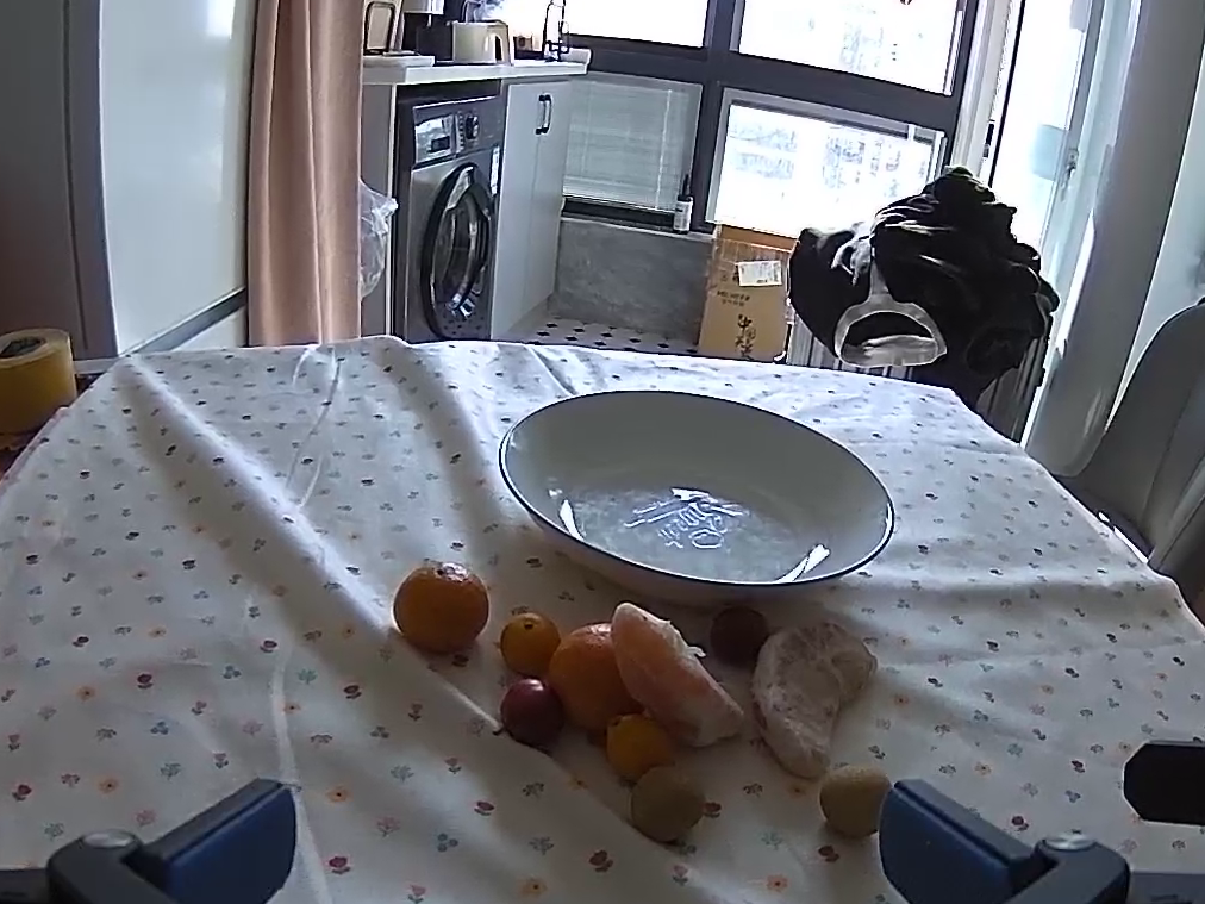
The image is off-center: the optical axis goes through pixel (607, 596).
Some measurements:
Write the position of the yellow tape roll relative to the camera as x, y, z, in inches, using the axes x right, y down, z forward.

(-15.0, -5.1, 19.5)

